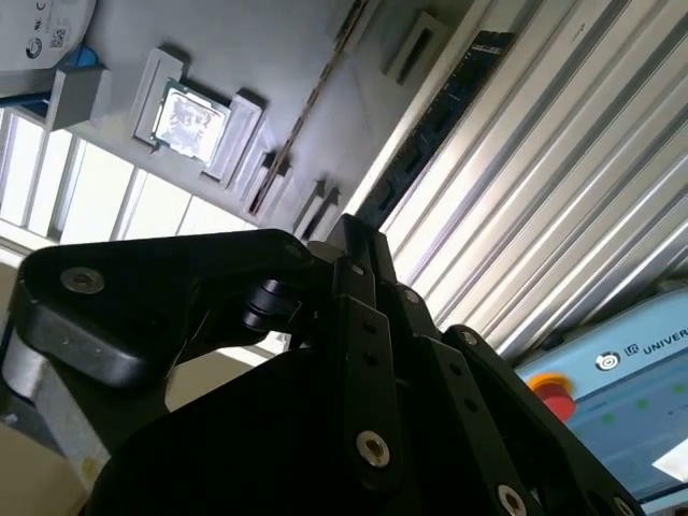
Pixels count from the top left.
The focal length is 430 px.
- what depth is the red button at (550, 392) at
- It's roughly 30 centimeters from the lens.
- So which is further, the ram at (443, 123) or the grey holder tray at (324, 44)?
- The grey holder tray is more distant.
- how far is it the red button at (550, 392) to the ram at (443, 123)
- About 25 centimeters.
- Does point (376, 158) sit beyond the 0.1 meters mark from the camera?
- Yes
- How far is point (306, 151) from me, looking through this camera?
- Around 26 centimeters.
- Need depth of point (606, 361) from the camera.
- Roughly 30 centimeters from the viewpoint.
